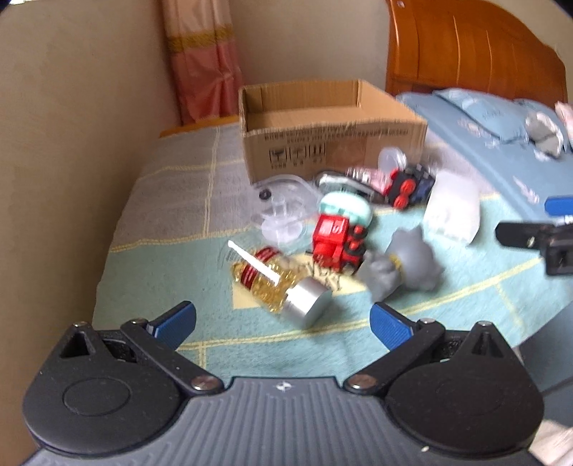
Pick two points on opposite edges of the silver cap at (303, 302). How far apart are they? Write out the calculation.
Actual span: about 3.5 cm
Endpoints: (291, 321), (319, 281)
Apparent span = sqrt((319 - 291)^2 + (321 - 281)^2) = 49 px
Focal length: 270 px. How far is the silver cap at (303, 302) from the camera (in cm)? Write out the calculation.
Depth = focal length * actual span / apparent span = 270 * 3.5 / 49 = 19.3 cm
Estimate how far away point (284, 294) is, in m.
0.191
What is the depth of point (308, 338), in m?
0.203
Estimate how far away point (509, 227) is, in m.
0.131
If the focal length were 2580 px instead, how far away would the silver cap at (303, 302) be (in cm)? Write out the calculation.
Depth = focal length * actual span / apparent span = 2580 * 3.5 / 49 = 184.3 cm
